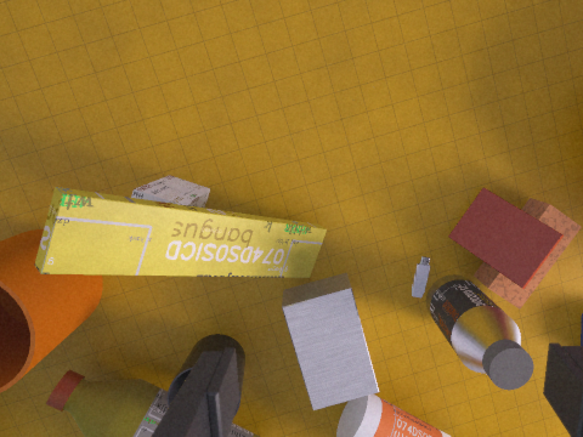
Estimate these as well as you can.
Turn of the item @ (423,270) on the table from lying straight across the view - 80°
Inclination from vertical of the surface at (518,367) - 90°
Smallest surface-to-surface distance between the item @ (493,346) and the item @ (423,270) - 0.4cm
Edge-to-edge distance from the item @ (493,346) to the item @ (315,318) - 6.2cm
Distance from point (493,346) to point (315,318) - 14.0cm
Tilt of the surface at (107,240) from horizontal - 43°
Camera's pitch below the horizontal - 79°
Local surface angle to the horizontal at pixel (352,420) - 90°
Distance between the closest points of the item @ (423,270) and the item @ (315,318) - 5.1cm
